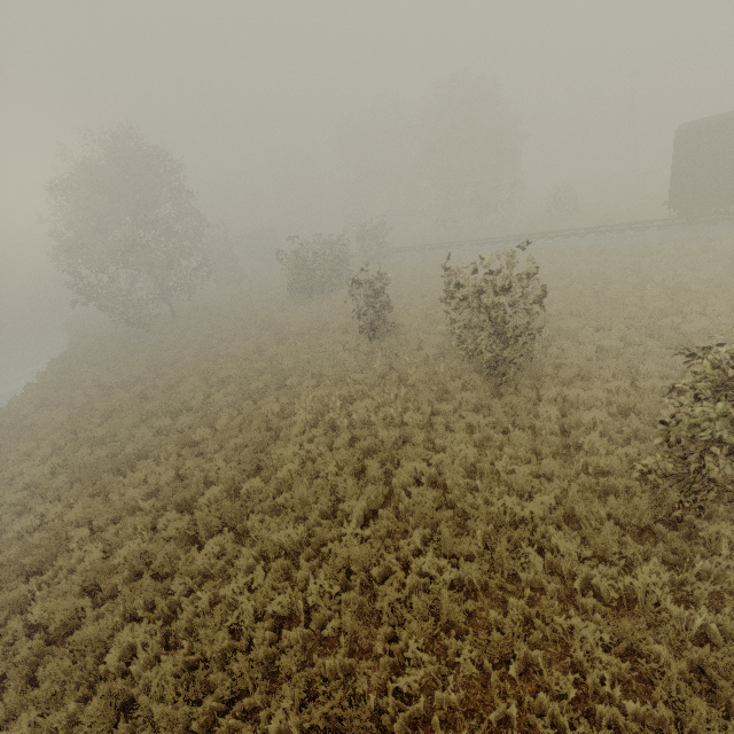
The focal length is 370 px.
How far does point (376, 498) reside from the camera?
8000 millimetres

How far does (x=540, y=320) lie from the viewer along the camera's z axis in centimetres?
1457

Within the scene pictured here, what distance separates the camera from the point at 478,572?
5949mm

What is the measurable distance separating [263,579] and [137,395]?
1378 cm

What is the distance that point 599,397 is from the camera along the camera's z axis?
9273 mm

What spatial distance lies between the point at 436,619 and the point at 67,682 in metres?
5.97

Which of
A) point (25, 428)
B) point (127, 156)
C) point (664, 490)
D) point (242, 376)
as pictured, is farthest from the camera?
point (127, 156)

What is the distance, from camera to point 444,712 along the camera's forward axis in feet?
15.3

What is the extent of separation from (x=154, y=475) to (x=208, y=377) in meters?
7.14

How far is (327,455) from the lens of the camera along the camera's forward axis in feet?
30.3

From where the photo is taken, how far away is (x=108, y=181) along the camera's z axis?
2583 centimetres

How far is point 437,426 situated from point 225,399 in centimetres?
858

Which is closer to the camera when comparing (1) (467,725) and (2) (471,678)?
(1) (467,725)

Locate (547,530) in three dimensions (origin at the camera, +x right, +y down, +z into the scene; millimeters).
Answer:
(3190, 2886, 6480)

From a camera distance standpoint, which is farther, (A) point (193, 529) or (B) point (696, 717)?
(A) point (193, 529)

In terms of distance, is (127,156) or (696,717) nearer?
(696,717)

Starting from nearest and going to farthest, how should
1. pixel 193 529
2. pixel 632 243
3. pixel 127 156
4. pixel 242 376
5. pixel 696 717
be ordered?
pixel 696 717 < pixel 193 529 < pixel 242 376 < pixel 632 243 < pixel 127 156

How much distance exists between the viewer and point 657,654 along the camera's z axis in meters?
4.66

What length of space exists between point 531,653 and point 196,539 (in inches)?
284
